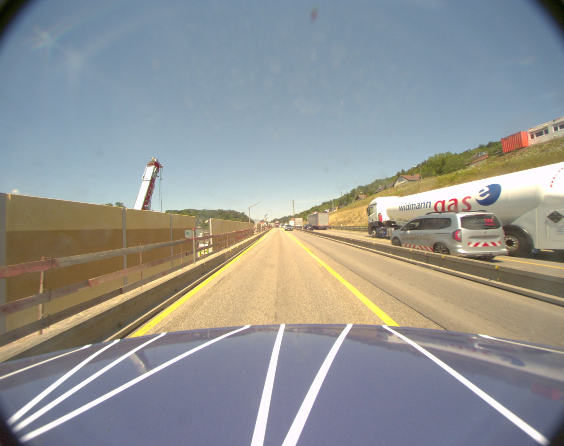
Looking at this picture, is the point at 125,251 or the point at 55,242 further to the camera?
the point at 125,251

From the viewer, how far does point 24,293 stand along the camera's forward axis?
6.82m

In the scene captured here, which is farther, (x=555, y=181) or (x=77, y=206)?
(x=77, y=206)

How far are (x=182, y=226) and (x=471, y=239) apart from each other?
19.3 metres

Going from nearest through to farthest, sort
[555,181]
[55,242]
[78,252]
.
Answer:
[555,181] → [55,242] → [78,252]

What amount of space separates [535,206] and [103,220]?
18186 mm

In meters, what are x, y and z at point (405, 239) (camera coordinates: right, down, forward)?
(5.69, 0.67, 9.23)

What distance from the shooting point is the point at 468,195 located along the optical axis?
9459 mm

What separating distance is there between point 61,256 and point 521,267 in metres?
16.7

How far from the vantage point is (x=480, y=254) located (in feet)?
19.4

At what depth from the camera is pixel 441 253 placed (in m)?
7.37

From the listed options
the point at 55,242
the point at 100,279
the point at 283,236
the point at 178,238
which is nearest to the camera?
the point at 55,242

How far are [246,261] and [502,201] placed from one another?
10895 millimetres

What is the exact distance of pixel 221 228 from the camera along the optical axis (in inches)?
1185

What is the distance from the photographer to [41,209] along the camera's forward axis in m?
7.46

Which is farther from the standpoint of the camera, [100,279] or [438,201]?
[438,201]

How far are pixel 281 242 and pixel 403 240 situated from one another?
10.2 meters

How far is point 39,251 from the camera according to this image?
7329 mm

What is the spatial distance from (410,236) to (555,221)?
4.04 m

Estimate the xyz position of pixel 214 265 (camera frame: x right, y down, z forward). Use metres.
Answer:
(-2.40, 1.39, 6.89)

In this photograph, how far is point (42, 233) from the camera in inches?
293

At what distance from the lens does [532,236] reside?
696 cm

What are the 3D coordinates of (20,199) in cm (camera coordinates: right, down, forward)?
(-909, -89, 686)
